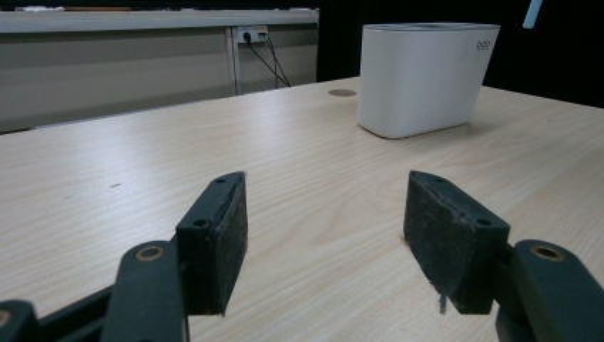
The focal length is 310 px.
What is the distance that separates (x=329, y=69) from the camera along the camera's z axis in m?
1.491

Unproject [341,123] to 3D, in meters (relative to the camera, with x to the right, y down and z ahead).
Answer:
(0.049, -0.061, 0.393)

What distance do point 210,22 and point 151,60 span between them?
1.047 feet

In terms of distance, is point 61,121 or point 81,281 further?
point 61,121

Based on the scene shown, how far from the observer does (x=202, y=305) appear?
0.071 m

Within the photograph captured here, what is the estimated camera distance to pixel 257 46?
1.647m

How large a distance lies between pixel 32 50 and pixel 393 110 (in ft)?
4.643

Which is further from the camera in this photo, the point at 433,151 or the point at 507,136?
the point at 507,136

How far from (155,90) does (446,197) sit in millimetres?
1600

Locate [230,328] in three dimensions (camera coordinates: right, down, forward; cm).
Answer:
(-3.4, 7.3, 14.4)

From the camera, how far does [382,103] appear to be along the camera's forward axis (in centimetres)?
33.0

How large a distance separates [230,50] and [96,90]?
0.639 m

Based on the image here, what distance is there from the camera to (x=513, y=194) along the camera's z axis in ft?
0.821

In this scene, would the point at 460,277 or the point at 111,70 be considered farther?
the point at 111,70

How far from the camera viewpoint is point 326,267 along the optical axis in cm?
17.8

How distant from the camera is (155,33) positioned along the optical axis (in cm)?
135.3

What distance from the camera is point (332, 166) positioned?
0.288 m

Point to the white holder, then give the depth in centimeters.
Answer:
(425, 79), 31.7 centimeters
